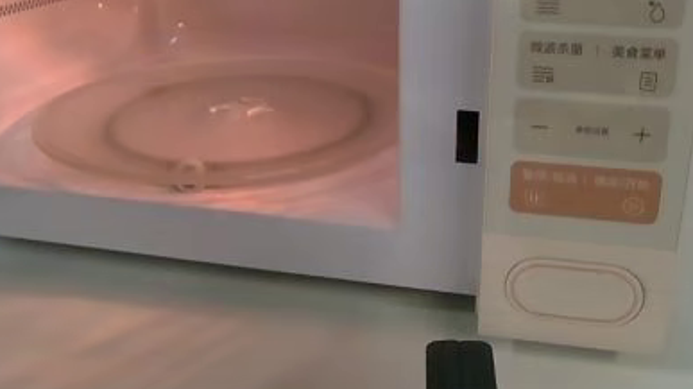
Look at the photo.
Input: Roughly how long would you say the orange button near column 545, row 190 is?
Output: I make the orange button near column 545, row 190 about 5.8 cm.
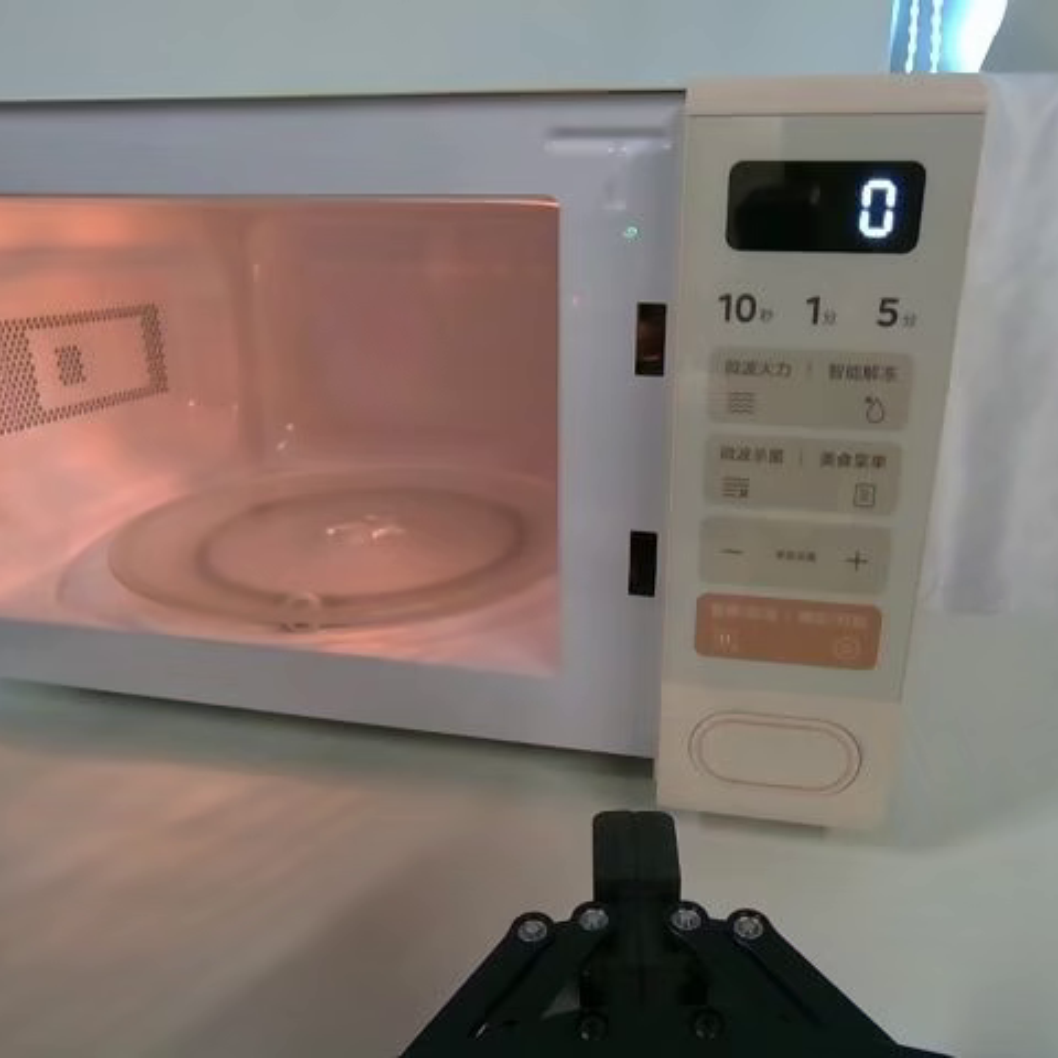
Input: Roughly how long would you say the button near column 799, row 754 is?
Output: I make the button near column 799, row 754 about 5.7 cm.
